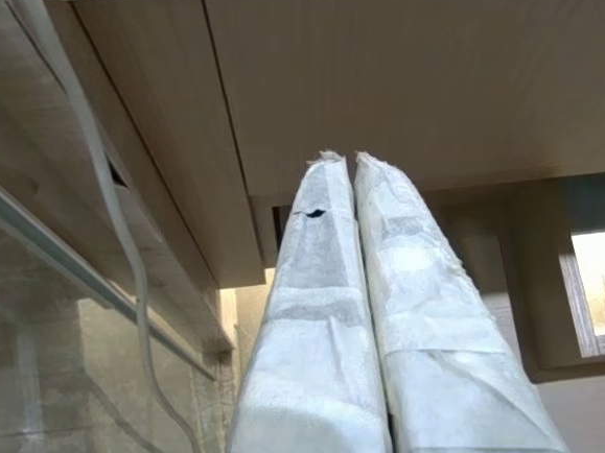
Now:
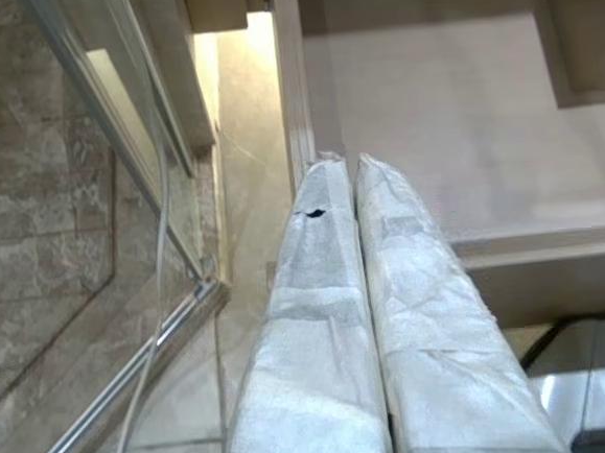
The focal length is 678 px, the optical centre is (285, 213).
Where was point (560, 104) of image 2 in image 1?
[534, 378]
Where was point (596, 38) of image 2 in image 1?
[563, 345]
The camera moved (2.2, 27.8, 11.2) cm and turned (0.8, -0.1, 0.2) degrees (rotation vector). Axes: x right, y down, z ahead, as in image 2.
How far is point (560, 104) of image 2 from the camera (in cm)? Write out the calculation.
Match in image 1: (534, 378)
Lens distortion: small
Corrected for the turn = (534, 378) rotated by (-0.8, 0.1, -0.2) degrees = (537, 387)
Disparity in y = 387 − 104 = 283 px
Pixels from centre = 387 − 213 = 174 px
Depth = (focal length × move down − pixels from centre × move ahead) ÷ disparity = (678 × 27.8 − 174 × 11.2) ÷ 283 = (18848.4 − 1948.8) ÷ 283 = 16899.6 ÷ 283 = 59.7 cm
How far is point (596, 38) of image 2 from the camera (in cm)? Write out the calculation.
Match in image 1: (563, 345)
Lens distortion: small
Corrected for the turn = (563, 345) rotated by (-0.8, 0.1, -0.2) degrees = (566, 354)
Disparity in y = 354 − 38 = 316 px
Pixels from centre = 354 − 213 = 141 px
Depth = (focal length × move down − pixels from centre × move ahead) ÷ disparity = (678 × 27.8 − 141 × 11.2) ÷ 316 = (18848.4 − 1579.2) ÷ 316 = 17269.2 ÷ 316 = 54.6 cm
